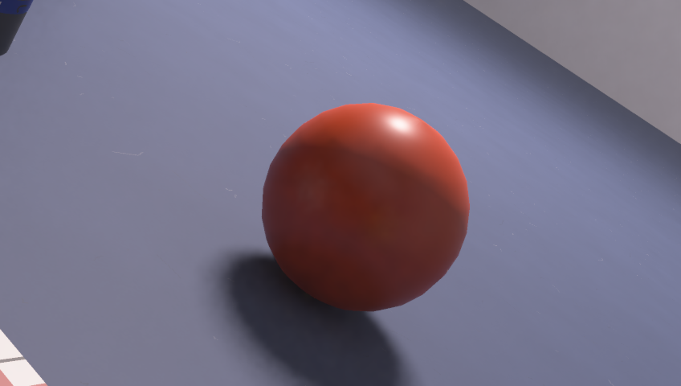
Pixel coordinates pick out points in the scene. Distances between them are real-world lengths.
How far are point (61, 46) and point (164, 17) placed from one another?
137 millimetres

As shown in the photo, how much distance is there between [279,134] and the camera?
0.39 m

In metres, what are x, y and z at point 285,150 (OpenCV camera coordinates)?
(-0.014, -0.011, 0.246)

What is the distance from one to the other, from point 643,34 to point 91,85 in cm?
316.7

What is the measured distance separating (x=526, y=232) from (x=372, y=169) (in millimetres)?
279

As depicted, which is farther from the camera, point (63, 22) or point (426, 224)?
point (63, 22)

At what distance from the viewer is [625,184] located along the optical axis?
987mm

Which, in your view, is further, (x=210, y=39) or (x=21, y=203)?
(x=210, y=39)

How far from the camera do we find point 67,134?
0.26m

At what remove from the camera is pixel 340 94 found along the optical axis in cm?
54.5

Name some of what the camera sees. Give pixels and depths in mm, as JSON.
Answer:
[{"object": "ball", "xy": [365, 207], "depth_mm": 229}]

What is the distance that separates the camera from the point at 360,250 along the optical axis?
9.10 inches

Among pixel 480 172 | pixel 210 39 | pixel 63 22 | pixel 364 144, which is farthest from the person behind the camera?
pixel 480 172

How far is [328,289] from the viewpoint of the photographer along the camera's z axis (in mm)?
241

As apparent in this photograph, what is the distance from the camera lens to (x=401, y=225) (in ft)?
0.76

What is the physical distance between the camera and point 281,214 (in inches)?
9.44

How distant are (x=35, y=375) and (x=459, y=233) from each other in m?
0.15

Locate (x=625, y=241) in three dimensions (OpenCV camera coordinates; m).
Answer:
(0.198, 0.034, 0.652)
